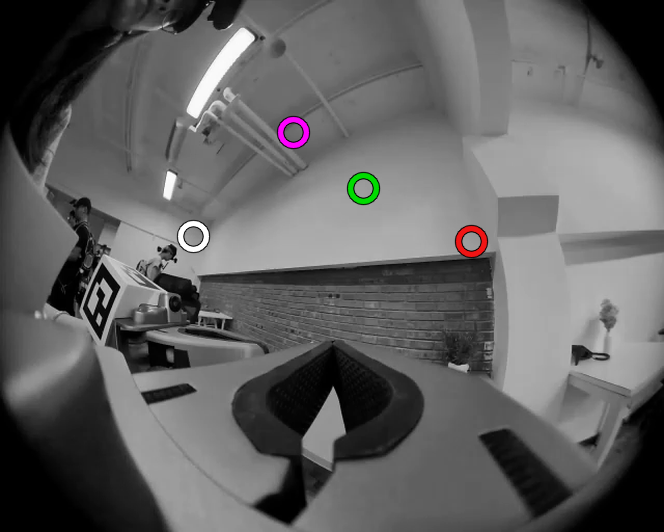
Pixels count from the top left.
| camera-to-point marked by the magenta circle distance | 166.9 centimeters |
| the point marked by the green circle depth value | 124.8 centimeters |
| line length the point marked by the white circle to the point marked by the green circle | 478.4 centimeters |
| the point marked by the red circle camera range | 72.4 centimeters |
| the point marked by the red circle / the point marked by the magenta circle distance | 228.8 centimeters |
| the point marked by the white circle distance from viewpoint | 350.6 centimeters |
